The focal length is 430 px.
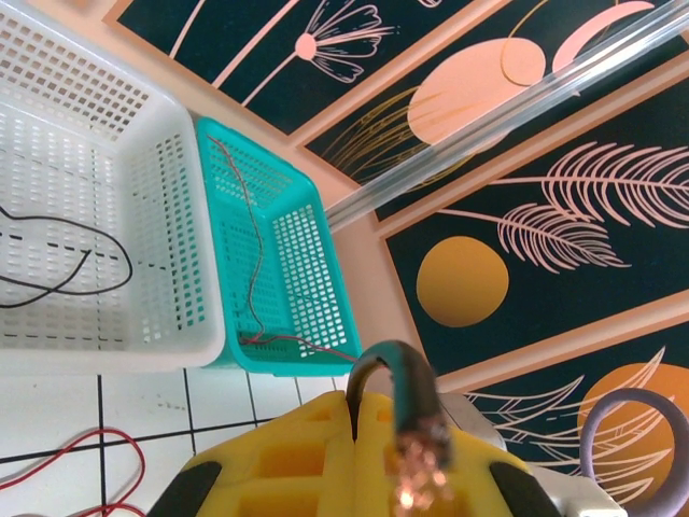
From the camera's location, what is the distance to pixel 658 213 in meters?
0.664

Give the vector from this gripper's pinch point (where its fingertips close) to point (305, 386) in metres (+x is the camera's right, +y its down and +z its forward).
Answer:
(-0.060, 0.161, 0.570)

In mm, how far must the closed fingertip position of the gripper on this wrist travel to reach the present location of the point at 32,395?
385

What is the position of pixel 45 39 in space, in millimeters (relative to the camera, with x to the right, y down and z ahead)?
(-294, -220, 419)

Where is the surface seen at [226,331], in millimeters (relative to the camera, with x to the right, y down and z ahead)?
(-118, 71, 433)

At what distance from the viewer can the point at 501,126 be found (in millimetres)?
816

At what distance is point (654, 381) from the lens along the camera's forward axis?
2.052 feet

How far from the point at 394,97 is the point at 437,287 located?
1.199 ft

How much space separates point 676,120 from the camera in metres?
0.674

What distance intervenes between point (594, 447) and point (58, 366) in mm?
719

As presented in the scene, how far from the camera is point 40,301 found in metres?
0.392

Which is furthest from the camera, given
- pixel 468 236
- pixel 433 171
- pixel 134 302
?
pixel 433 171

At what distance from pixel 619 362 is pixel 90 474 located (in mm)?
710

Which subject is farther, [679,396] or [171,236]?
[679,396]

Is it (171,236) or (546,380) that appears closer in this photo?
(171,236)

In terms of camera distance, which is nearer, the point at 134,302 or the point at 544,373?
the point at 134,302

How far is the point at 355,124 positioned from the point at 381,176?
0.617 ft

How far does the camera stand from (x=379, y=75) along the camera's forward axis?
2.193 ft

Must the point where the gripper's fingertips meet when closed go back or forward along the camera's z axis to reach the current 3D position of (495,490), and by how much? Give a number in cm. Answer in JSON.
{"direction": "back", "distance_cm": 3.7}

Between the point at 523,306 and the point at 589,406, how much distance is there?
0.607 ft

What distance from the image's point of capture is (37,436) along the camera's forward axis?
350 millimetres

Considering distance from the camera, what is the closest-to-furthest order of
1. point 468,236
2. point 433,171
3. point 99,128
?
point 99,128 → point 468,236 → point 433,171

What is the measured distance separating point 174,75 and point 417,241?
0.539m

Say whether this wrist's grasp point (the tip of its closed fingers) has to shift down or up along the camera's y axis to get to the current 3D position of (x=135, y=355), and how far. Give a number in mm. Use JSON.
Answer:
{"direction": "down", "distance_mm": 42}

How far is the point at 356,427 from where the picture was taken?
7.5 cm

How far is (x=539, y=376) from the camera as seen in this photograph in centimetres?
71.3

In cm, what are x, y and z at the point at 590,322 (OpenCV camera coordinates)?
(40.3, 10.0, 68.8)
